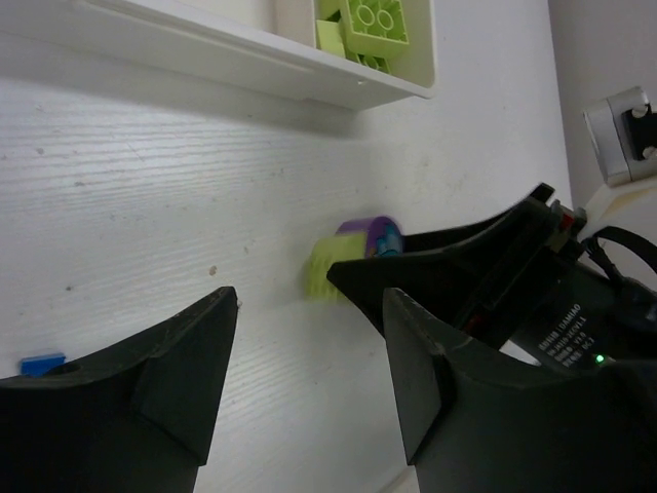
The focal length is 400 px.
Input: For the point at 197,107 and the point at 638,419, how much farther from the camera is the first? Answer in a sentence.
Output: The gap is 0.191 meters.
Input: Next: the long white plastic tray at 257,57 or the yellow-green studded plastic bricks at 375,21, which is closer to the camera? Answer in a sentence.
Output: The long white plastic tray is the nearer one.
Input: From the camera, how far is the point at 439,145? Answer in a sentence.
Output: It's about 0.376 meters away.
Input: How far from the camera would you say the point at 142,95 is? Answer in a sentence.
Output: I'd estimate 0.206 meters.
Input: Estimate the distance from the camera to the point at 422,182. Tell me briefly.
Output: 0.357 meters or so.
